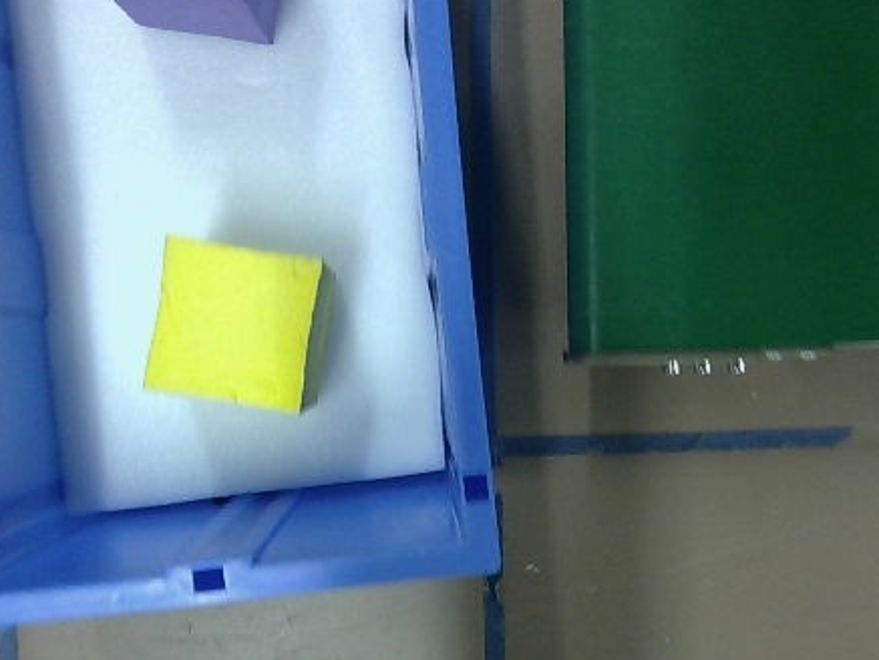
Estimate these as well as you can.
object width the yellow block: 5.8 cm
